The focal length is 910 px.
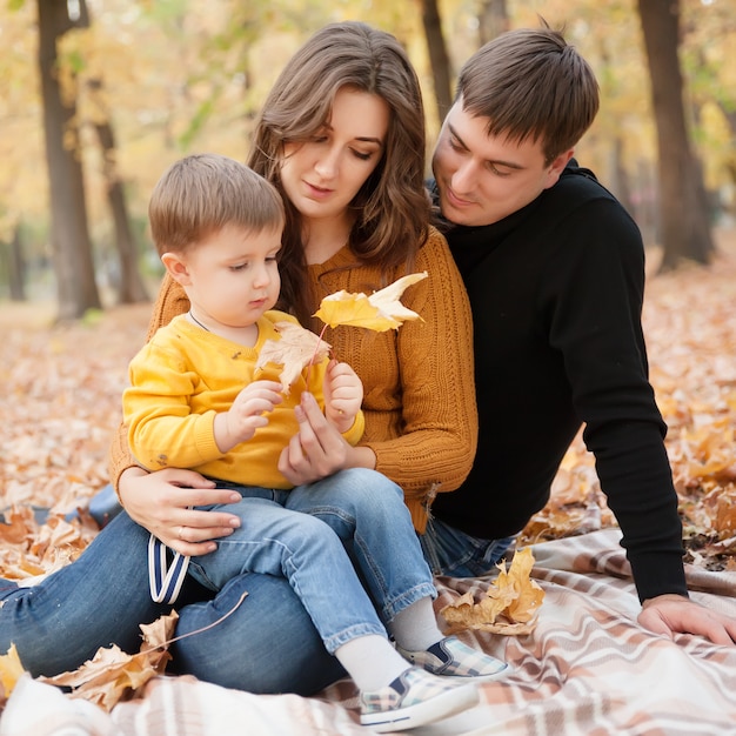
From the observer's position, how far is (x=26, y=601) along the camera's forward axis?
7.46 ft

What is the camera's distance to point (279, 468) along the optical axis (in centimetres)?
225

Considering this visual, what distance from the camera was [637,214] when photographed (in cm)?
3650

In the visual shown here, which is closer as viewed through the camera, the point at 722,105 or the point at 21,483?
the point at 21,483

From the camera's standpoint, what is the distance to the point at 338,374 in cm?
225

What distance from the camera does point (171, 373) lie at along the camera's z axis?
7.24 ft

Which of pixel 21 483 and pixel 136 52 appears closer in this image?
pixel 21 483

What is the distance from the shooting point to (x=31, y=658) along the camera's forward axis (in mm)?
2211

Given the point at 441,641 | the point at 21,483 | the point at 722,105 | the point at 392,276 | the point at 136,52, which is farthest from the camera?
the point at 722,105

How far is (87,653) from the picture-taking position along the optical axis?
7.31 ft

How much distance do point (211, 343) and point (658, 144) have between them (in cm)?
1039

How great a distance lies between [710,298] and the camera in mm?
9398

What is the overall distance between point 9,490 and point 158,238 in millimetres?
2241

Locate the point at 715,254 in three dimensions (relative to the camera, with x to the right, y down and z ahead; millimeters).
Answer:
(5210, -1701, 13570)

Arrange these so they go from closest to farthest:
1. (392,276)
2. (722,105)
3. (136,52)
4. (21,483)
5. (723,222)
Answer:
(392,276) → (21,483) → (136,52) → (722,105) → (723,222)

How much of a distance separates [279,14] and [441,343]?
38.8 feet

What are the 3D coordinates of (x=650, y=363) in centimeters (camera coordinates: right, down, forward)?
(199, -3, 637)

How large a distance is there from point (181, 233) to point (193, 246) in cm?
4

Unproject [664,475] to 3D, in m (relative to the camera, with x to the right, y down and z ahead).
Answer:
(0.76, 0.28, 2.32)

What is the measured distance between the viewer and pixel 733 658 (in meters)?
2.13

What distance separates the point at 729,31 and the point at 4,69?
37.3 ft

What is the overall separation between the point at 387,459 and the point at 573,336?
59 centimetres
